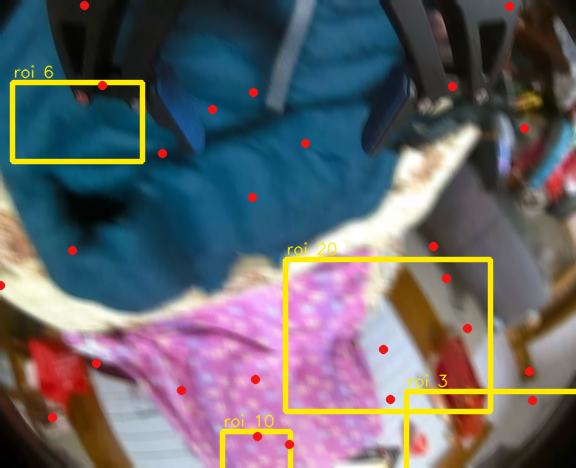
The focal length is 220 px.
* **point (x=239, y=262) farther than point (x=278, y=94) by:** 0.253 m
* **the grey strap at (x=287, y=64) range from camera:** 0.154 m
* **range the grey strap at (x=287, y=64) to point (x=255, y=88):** 0.034 m
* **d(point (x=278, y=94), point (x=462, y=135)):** 0.626 m
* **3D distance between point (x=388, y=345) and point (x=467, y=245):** 0.816 m
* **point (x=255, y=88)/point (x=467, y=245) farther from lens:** point (x=467, y=245)
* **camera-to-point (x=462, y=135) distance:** 0.479 m
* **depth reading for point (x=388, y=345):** 1.034 m
